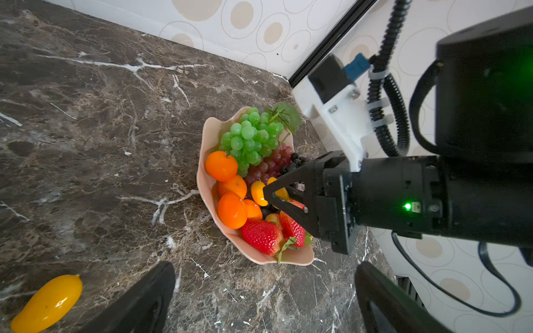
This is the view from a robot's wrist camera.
Q: Tell me whether the jaws would still fall short of the marble once pushed 10 cm along their axis. Answer yes or no.
A: yes
Q: In the wrist view, how should the gripper be shifted to sit in line with the marble?
A: 21.3 cm to the left, then 5.1 cm up
Q: How far are you from the bowl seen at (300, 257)? Measure from the fingertips.
A: 19.0 cm
